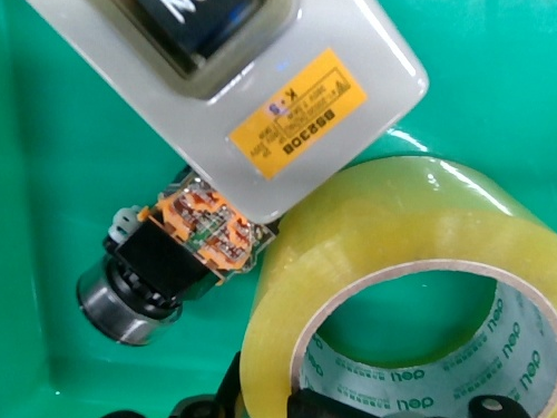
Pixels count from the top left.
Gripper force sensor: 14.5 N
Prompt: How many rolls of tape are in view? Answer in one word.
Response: One

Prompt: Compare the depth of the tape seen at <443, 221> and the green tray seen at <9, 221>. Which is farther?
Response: green tray

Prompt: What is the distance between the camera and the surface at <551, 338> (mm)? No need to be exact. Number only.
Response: 121

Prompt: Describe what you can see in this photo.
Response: A green tray holds a roll of clear yellowish tape, a grey object with a yellow-orange label, and a small part with a black body, a silver cylinder and exposed orange pieces. Black gripper parts show along the bottom edge.

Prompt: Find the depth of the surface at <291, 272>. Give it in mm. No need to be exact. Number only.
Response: 111

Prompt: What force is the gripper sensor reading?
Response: The gripper force sensor reads 14.5 N.

